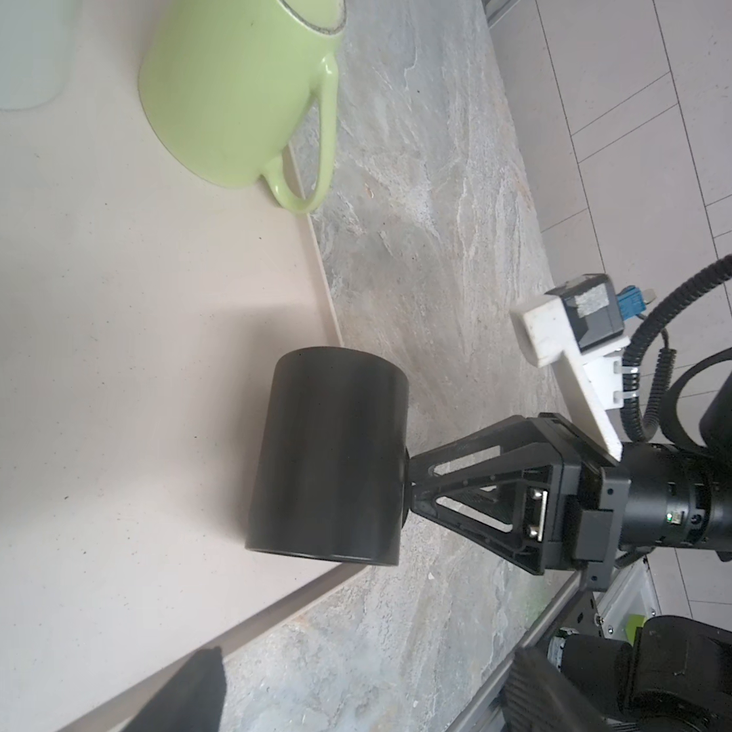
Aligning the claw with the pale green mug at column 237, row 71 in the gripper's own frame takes 5.9 cm left and 13.3 cm up.
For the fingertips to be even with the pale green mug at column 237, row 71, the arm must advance 20.2 cm.
